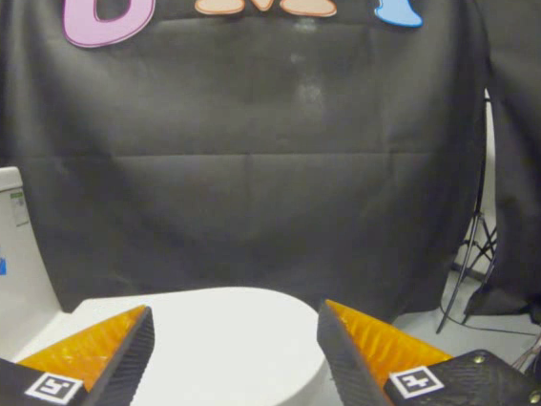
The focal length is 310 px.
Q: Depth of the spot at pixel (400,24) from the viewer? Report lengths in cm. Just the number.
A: 68.7
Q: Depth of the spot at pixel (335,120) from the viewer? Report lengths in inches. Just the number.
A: 28.5
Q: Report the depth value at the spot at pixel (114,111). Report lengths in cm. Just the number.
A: 66.0
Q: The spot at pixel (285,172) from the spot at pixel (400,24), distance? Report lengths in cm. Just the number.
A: 59.2
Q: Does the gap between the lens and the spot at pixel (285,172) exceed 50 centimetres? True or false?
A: true
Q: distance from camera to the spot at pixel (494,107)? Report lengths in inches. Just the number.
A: 31.7
